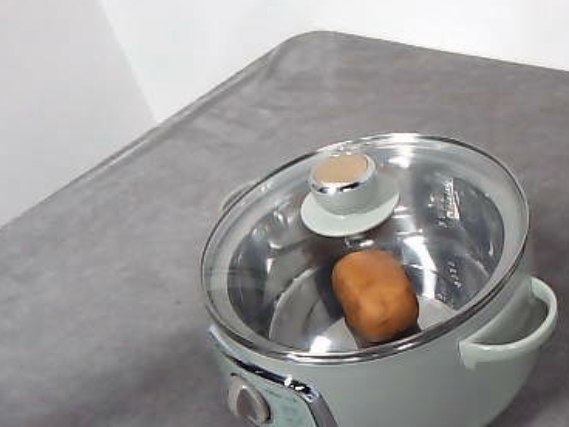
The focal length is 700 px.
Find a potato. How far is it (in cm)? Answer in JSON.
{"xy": [370, 283], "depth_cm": 52.0}
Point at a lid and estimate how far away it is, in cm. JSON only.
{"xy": [432, 201], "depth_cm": 57.1}
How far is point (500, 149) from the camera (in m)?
0.78
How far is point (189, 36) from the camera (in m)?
1.37
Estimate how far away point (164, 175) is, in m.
0.90
